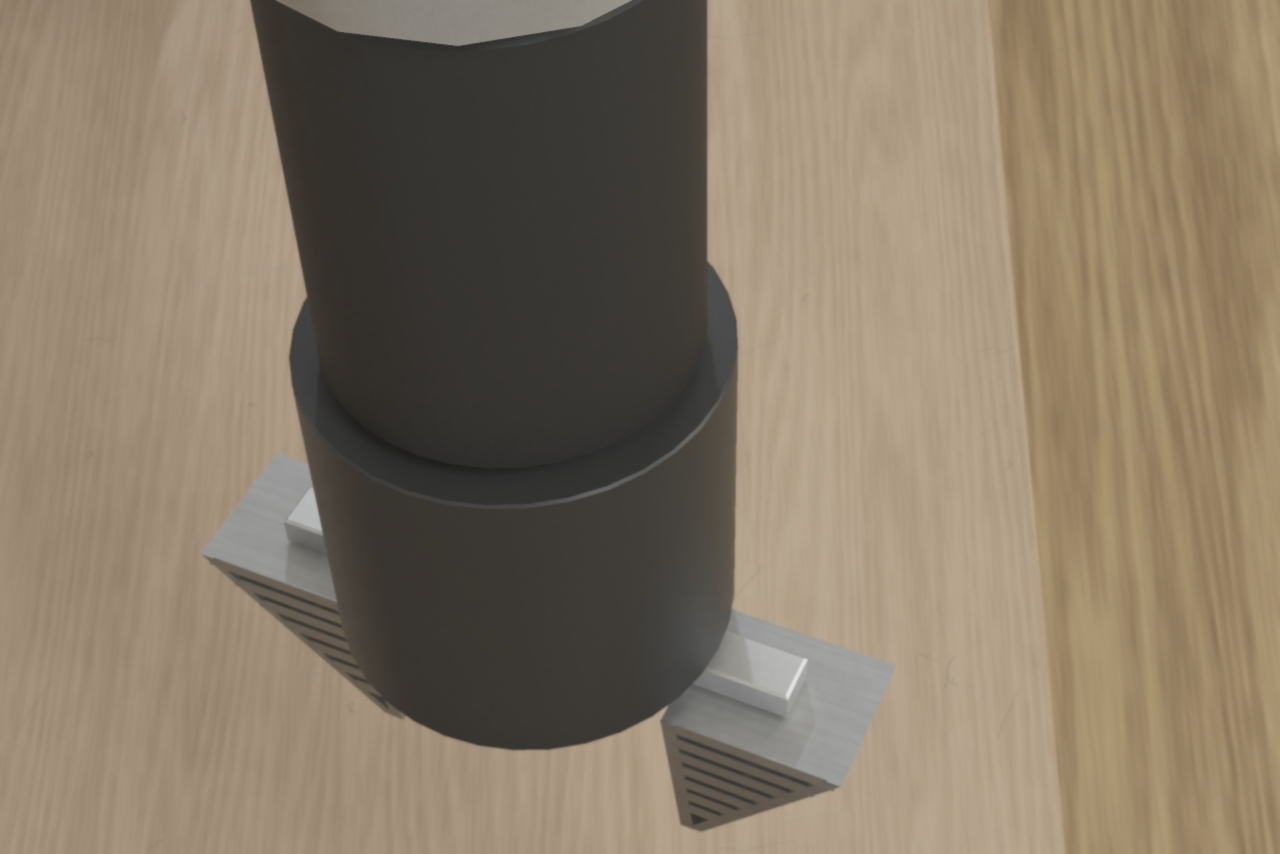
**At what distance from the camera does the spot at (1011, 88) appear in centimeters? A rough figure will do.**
154

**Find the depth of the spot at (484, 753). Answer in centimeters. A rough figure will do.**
57

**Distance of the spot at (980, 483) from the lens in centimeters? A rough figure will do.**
61

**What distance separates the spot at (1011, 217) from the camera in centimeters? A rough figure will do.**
149

